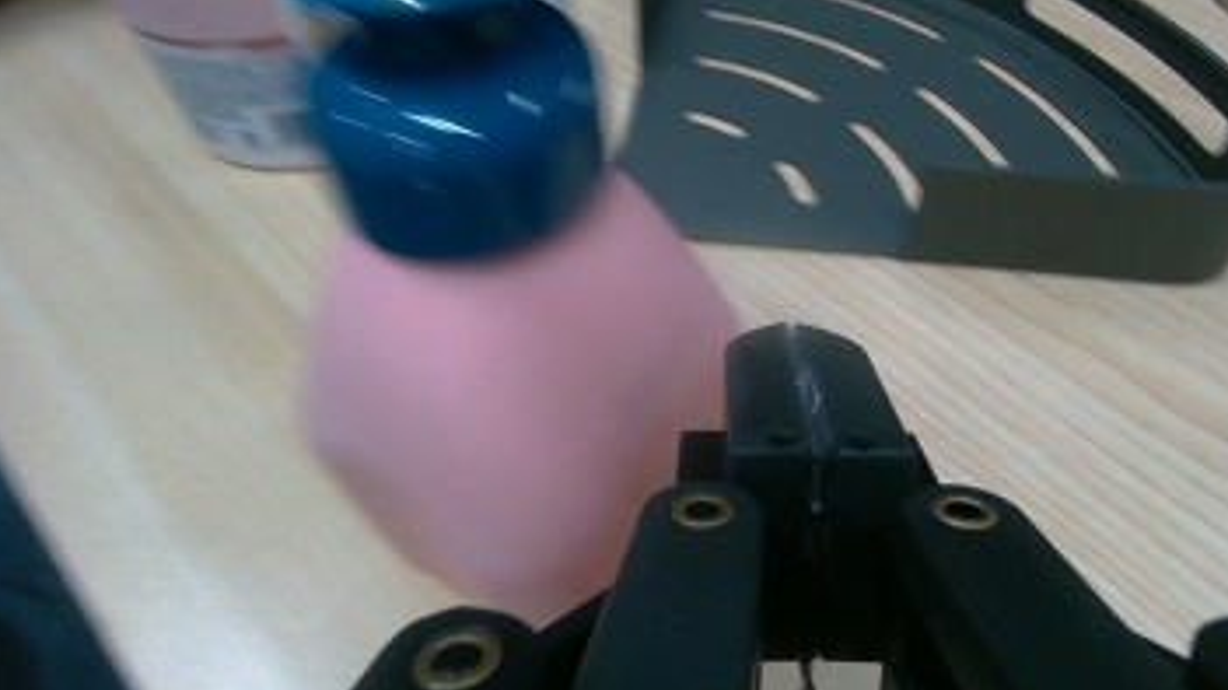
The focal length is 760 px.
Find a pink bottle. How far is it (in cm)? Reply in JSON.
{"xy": [526, 323], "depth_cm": 12.4}
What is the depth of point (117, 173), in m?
0.273
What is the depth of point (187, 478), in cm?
20.0
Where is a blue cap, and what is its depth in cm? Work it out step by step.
Position in the image: (453, 85)
Opposite edges: (312, 117), (582, 45)
Size in the image = √((582 − 312)² + (117 − 45)²) = 279 px
Physical size ≈ 3.9 cm
Depth = focal length × physical size / size in the image = 760 × 3.9 / 279 = 10.6 cm
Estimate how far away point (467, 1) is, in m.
0.097
